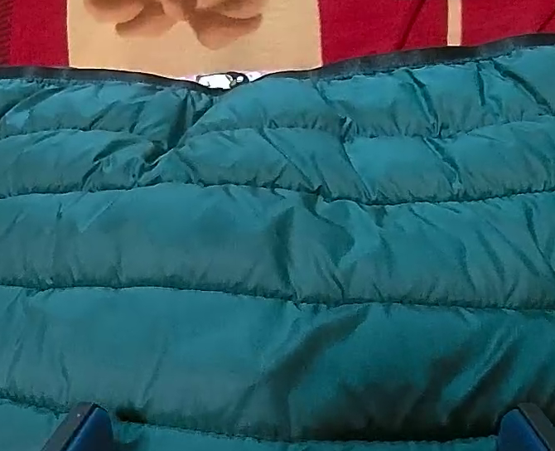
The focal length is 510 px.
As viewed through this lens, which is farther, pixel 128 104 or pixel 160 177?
pixel 128 104

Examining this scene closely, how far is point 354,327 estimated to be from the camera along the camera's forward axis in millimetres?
131

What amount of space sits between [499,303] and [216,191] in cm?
9.5

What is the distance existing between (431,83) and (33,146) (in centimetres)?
17.7

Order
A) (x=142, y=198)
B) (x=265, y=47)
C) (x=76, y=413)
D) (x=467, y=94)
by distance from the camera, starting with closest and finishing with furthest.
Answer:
(x=76, y=413) < (x=142, y=198) < (x=467, y=94) < (x=265, y=47)

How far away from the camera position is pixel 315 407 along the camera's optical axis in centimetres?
11.6

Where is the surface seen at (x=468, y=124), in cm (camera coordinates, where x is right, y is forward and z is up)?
(7.8, 19.8, 4.3)

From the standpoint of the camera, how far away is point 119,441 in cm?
11.6

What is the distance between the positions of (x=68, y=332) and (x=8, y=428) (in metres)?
0.033

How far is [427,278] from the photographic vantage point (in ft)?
0.470

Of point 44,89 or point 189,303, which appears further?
point 44,89

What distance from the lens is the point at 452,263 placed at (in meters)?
0.146

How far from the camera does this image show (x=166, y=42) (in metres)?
0.465

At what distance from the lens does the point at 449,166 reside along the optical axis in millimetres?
179

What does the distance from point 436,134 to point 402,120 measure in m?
0.015

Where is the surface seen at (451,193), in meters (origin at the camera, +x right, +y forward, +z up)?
(0.060, 0.169, 0.012)

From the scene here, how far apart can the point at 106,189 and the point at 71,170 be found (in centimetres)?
2.2

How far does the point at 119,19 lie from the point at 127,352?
1.421 feet

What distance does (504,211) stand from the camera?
0.157 m

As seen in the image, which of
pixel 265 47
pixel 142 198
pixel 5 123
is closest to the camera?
pixel 142 198

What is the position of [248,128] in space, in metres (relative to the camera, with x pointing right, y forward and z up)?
(-0.012, 0.204, 0.039)

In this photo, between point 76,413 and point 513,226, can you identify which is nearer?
point 76,413

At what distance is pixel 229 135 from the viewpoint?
0.643ft
